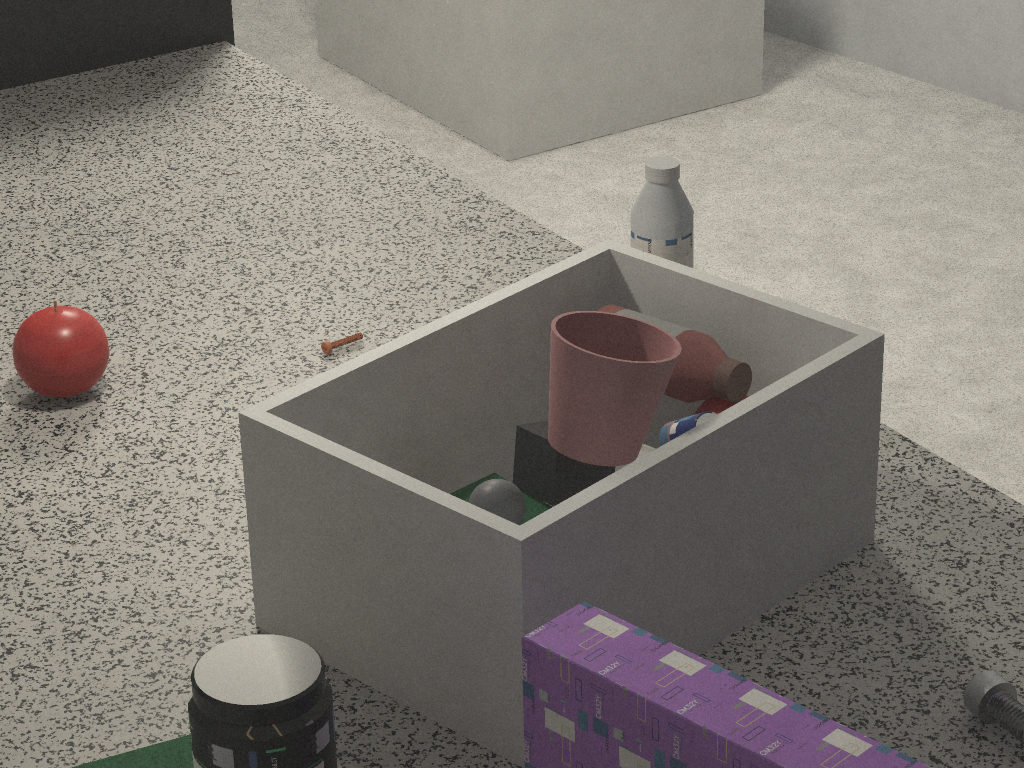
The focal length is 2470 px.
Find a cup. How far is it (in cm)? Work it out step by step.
Position in the image: (603, 388)
Endpoints: (549, 385), (664, 391)
Size in the image = √((664 − 549)² + (391 − 385)²) = 115 px
True size ≈ 7.8 cm
Distance from the camera = focal length × true size ÷ size in the image = 2470 × 7.8 ÷ 115 = 167.5 cm
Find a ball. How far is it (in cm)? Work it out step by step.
Position in the image: (500, 499)
Endpoints: (477, 486), (525, 508)
Size in the image = √((525 − 477)² + (508 − 486)²) = 53 px
True size ≈ 3.6 cm
Distance from the camera = focal length × true size ÷ size in the image = 2470 × 3.6 ÷ 53 = 167.8 cm
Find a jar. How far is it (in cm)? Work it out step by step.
Position in the image: (261, 706)
Endpoints: (188, 701), (332, 701)
Size in the image = 332 − 188 = 144 px
True size ≈ 8.4 cm
Distance from the camera = focal length × true size ÷ size in the image = 2470 × 8.4 ÷ 144 = 144.1 cm
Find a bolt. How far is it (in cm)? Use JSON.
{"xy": [338, 343], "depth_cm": 213.0}
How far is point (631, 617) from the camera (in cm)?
162.0
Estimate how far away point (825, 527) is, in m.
1.770
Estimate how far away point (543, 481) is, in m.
1.723
